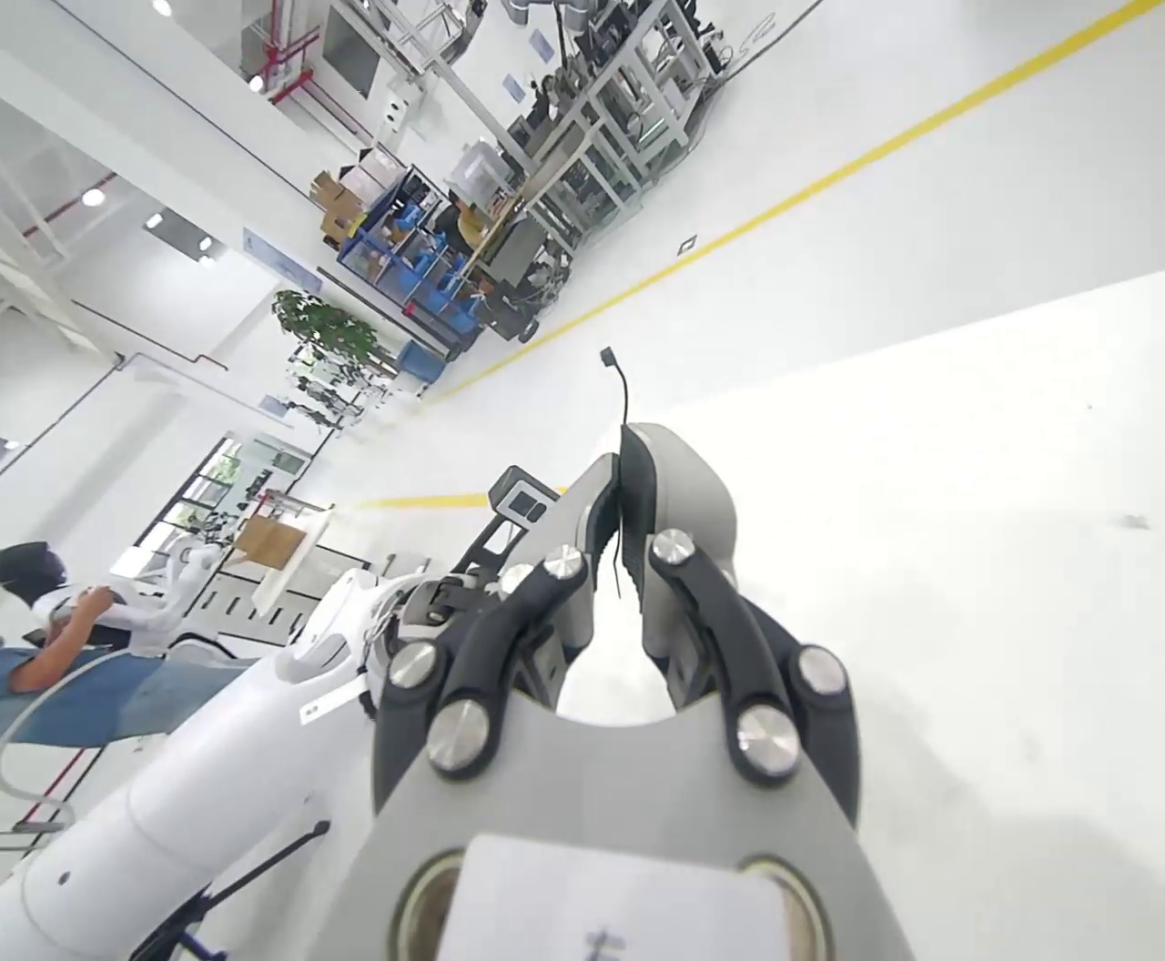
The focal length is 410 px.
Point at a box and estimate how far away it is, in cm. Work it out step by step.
Position in the image: (268, 541)
Edges: (259, 563), (277, 521)
Apparent size = sqrt((277 - 259)^2 + (563 - 521)^2) = 46 px
True size: about 24.5 cm
Depth = focal length * true size / apparent size = 410 * 24.5 / 46 = 218.4 cm
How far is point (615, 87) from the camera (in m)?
3.201
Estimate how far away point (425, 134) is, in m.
4.455
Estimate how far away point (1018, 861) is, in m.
0.187
